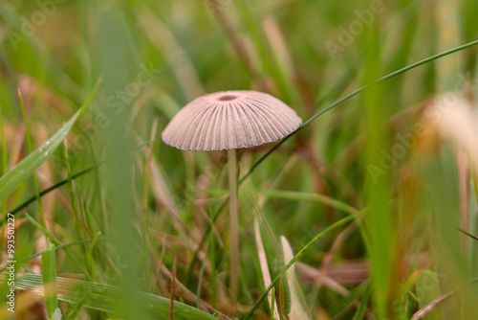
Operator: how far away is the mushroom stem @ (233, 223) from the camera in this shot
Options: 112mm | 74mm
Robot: 112mm
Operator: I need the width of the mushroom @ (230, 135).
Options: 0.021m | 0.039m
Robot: 0.021m
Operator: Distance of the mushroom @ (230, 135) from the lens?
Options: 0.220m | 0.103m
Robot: 0.103m
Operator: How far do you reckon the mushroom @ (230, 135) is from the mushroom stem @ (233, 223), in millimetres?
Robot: 17mm
